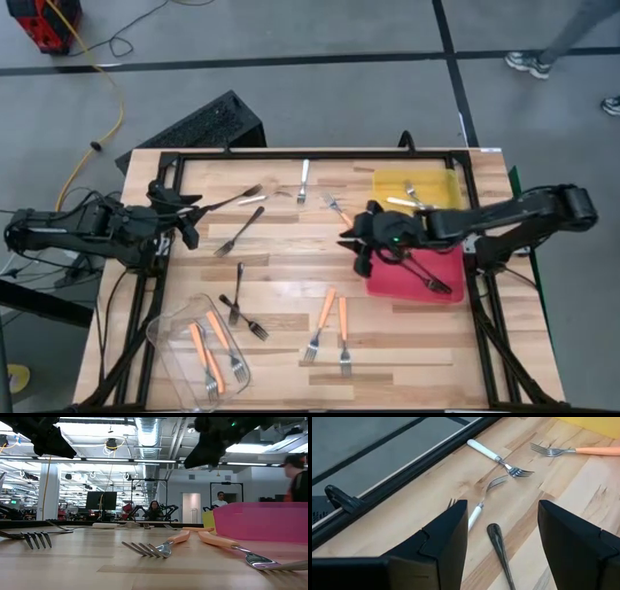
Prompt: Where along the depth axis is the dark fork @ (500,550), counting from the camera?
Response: 327mm

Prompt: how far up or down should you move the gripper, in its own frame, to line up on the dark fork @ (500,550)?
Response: 162mm down

